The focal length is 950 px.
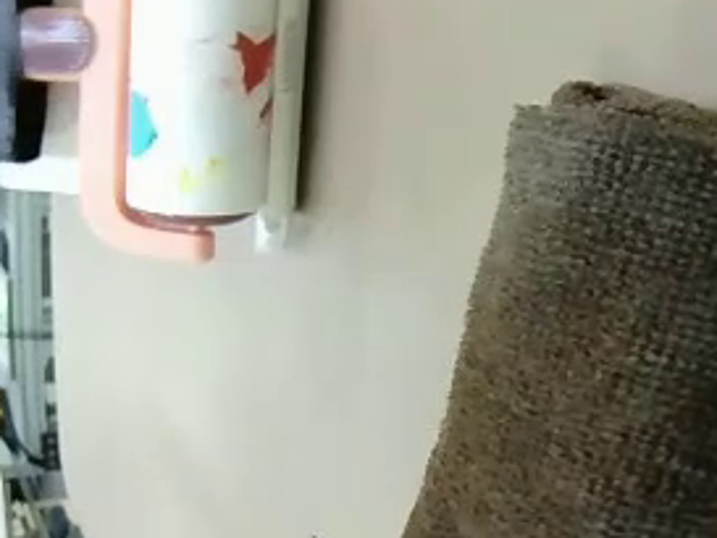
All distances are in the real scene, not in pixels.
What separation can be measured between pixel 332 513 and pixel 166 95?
148mm

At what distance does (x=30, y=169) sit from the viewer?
34.3cm

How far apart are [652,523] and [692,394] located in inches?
0.70

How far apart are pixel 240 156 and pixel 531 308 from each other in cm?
18.0

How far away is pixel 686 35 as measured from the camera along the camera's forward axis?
0.17 m

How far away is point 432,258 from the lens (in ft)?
0.84

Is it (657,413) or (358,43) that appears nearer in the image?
(657,413)

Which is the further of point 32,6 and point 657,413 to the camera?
point 32,6

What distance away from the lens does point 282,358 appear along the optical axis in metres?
0.35

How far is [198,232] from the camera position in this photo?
31.0cm

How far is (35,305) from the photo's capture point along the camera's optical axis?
2042mm

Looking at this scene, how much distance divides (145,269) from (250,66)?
23.6 cm

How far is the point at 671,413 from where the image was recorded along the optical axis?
11.6 cm

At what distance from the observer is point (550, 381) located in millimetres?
128

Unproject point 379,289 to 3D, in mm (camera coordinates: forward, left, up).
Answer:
(282, -6, -6)

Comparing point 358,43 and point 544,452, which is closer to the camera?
point 544,452

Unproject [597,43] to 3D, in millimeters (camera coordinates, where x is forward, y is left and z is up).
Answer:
(194, -50, 48)
